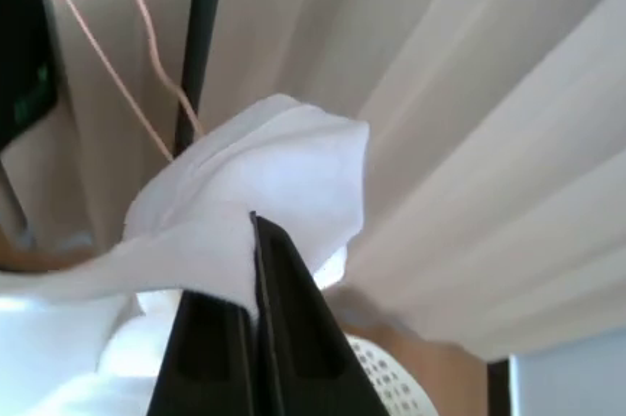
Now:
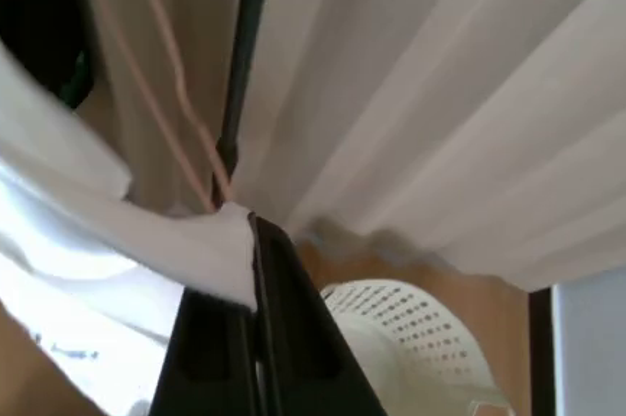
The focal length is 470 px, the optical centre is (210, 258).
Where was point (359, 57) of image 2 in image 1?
[326, 96]
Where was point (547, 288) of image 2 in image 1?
[505, 359]
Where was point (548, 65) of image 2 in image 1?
[511, 119]
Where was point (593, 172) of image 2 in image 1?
[552, 238]
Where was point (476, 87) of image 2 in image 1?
[441, 137]
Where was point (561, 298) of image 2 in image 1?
[519, 369]
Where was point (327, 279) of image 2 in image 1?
hidden
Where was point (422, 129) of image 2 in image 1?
[387, 179]
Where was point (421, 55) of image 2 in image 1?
[388, 99]
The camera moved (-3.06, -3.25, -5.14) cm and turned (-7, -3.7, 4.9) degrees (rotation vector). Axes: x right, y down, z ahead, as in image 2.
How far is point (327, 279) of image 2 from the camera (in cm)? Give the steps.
Match in image 1: hidden, so can't triangulate
Depth by eye ≈ 137.4 cm
